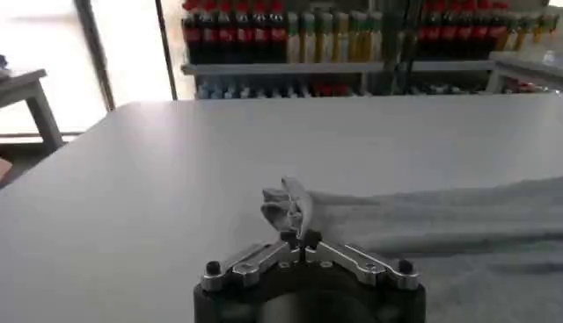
Which is the more faraway one, pixel (20, 134) or pixel (438, 212)? Answer in JSON. Answer: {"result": "pixel (20, 134)"}
So how far away from us is pixel (217, 90) in this picture? In metres, please. Answer in JSON. Answer: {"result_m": 1.42}
Pixel (20, 134) to pixel (189, 56), how far? In metres, please. Answer in JSON. Answer: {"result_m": 1.74}
How much is the distance from pixel (438, 212) to pixel (45, 231)? In metres, please. Answer in JSON. Answer: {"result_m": 0.34}
